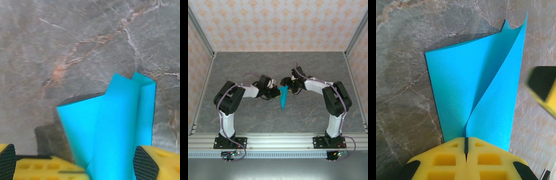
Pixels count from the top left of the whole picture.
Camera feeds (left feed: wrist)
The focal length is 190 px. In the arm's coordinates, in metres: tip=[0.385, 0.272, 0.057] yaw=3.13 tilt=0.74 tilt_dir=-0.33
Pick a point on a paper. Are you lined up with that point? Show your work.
Paper: pixel (119, 127)
Going straight down, the gripper lands at: (106, 130)
Error right in the image ≈ 0.009 m
Error up in the image ≈ 0.005 m
Image right, in the arm's axes = (cos(yaw), sin(yaw)) = (cos(3.13), sin(3.13)) = (-1.000, 0.012)
Image up, in the arm's axes = (-sin(yaw), cos(yaw)) = (-0.012, -1.000)
Move = error right × image right + error up × image up = 0.009 × (-1.000, 0.012) + 0.005 × (-0.012, -1.000) = (-0.009, -0.005) m
Target = tip + move = (0.385, 0.272) + (-0.009, -0.005) = (0.376, 0.267) m
Length of the move = √((-0.009)² + (-0.005)²) = 0.010 m
Lined up (within 0.02 m)? 0.010 < 0.02, so yes
